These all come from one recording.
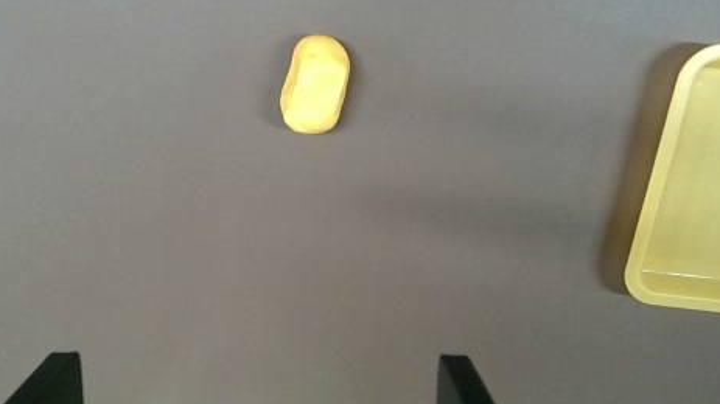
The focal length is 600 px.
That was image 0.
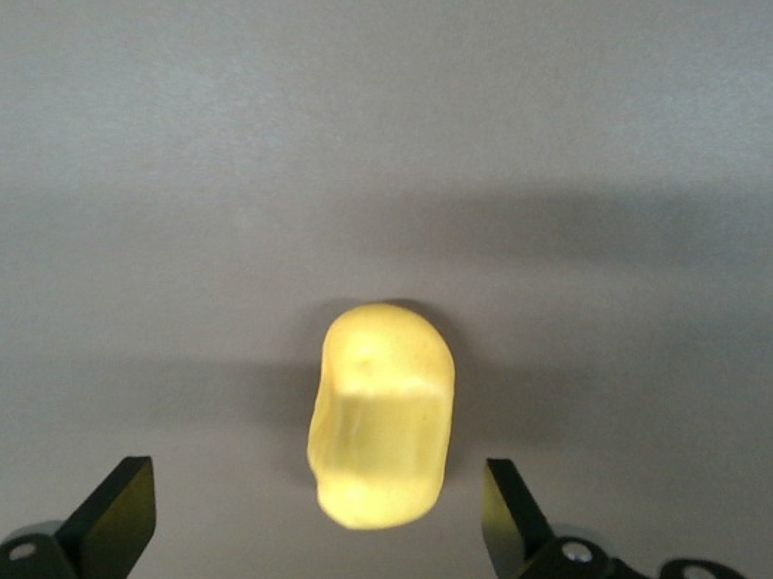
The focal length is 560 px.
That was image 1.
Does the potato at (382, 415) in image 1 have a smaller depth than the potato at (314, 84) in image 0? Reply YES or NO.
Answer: YES
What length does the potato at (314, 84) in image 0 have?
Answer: 0.09 metres
